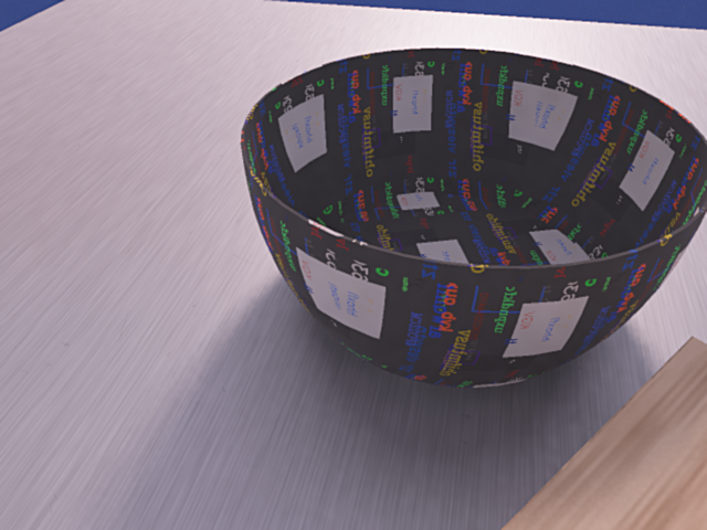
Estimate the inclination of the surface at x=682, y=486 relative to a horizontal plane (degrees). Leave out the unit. 0
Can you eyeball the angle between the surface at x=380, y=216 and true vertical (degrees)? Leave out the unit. 90
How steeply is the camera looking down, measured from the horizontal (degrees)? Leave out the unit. 39
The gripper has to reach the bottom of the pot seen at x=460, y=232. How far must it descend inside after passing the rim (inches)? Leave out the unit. 2.9
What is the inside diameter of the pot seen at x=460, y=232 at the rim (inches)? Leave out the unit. 6.8
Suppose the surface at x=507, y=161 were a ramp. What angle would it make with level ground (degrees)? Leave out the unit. 67
